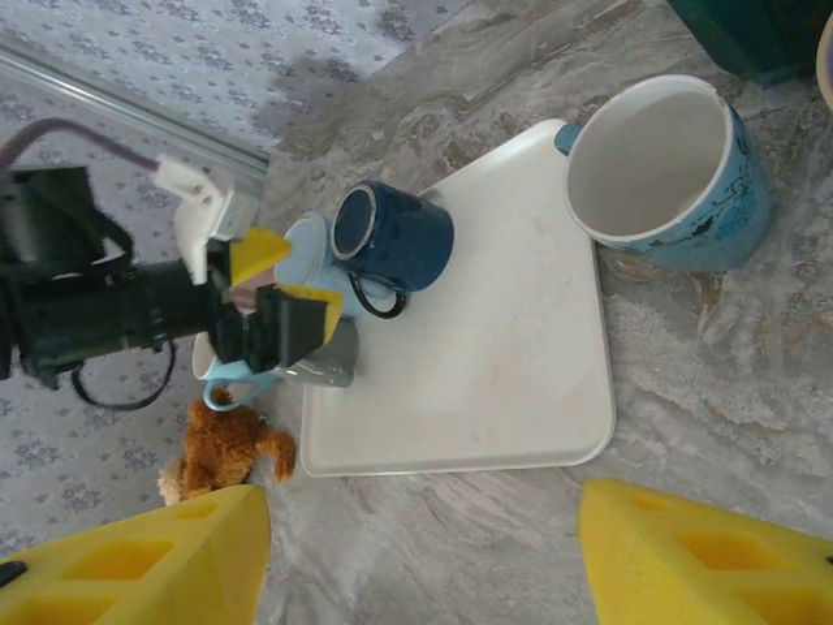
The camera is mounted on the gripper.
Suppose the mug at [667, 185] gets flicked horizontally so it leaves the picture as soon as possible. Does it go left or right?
right
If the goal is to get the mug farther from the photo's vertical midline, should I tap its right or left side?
left
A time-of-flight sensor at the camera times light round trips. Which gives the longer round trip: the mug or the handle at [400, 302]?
the handle
